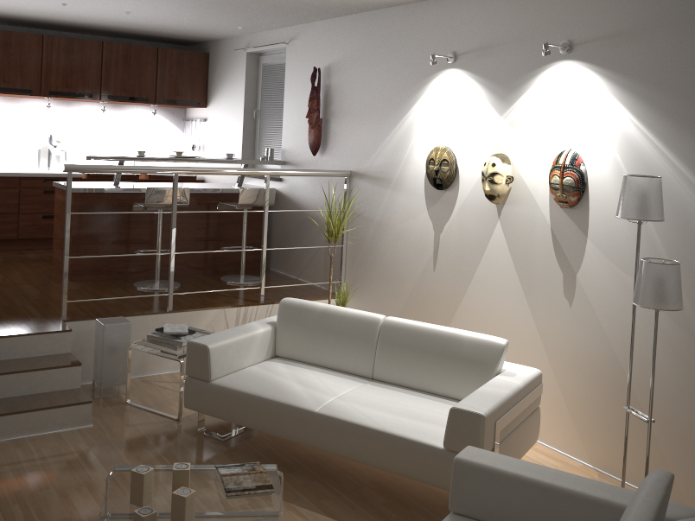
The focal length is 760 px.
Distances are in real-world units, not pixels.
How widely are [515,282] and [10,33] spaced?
556 cm

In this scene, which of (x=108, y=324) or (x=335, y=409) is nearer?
(x=335, y=409)

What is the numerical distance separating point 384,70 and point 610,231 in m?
2.34

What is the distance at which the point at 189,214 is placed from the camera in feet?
22.5

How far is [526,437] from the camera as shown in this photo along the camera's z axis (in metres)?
4.09

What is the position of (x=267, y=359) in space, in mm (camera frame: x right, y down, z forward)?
(-494, 603, 4765)

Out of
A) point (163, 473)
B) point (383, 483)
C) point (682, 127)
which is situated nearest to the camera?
point (163, 473)

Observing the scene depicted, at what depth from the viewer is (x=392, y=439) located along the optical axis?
374cm

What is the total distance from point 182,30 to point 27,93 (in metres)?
1.70

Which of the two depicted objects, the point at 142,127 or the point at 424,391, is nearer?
the point at 424,391

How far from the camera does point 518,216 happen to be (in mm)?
4777

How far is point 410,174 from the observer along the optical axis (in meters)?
5.62

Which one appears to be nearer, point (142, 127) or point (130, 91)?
point (130, 91)

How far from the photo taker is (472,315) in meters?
5.18

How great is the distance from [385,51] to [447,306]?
2012mm

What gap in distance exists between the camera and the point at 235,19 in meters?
6.64

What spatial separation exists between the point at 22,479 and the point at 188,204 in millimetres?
2804

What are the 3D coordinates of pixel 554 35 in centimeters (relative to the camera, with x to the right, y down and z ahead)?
(124, -134, 444)

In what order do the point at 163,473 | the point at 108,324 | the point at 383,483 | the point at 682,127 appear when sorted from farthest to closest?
the point at 108,324 > the point at 383,483 > the point at 682,127 > the point at 163,473

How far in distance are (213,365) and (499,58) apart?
8.55 feet

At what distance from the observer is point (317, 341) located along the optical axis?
4.65 m

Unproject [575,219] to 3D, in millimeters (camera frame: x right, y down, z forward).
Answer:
(1311, -245, 4424)

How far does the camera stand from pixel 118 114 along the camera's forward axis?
339 inches
